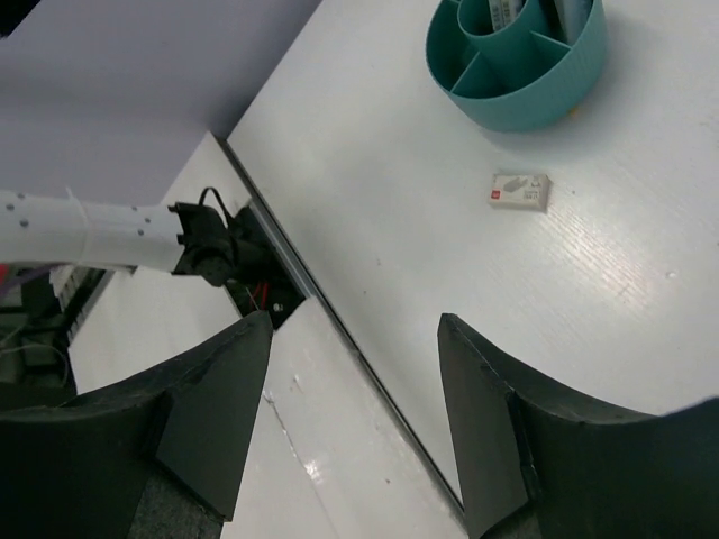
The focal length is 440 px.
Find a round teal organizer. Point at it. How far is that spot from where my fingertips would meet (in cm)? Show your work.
Where the fingertips would meet: at (351, 323), depth ~ 14.9 cm
Round teal organizer: at (515, 79), depth ~ 41.1 cm
Ahead = object depth - fingertip depth = 41.1 - 14.9 = 26.2 cm
Right of the fingertips ~ 14.3 cm
Down from the fingertips ~ -19.5 cm
Distance = sqrt(ahead**2 + right**2 + down**2) = sqrt(26.2**2 + 14.3**2 + (-19.5)**2) = 35.7 cm
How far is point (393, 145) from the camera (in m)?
0.54
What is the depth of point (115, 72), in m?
0.64
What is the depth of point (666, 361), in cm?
35.0
